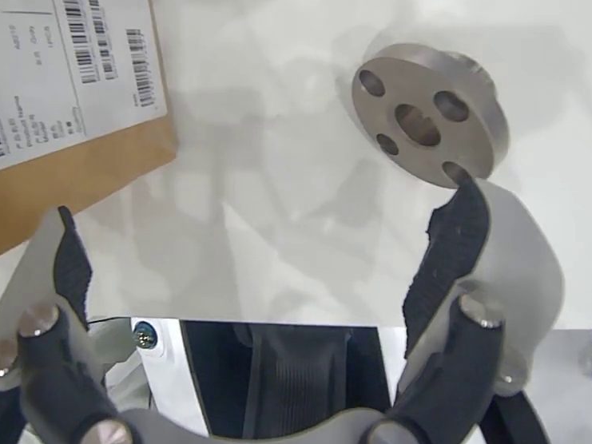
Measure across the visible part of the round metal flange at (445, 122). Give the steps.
Actual size ~ 5.6 cm
Opposite edges: (377, 54), (492, 169)
Size in pixels = sqrt((492 - 377)**2 + (169 - 54)**2) = 163 px
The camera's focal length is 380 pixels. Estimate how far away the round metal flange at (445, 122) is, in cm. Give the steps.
Depth = focal length * actual size / size in pixels = 380 * 5.6 / 163 = 13.1 cm
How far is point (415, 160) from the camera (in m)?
0.147
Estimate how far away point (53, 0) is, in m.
0.123
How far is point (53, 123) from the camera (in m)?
0.125
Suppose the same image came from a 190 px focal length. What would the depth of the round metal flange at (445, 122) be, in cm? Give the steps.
Depth = focal length * actual size / size in pixels = 190 * 5.6 / 163 = 6.5 cm
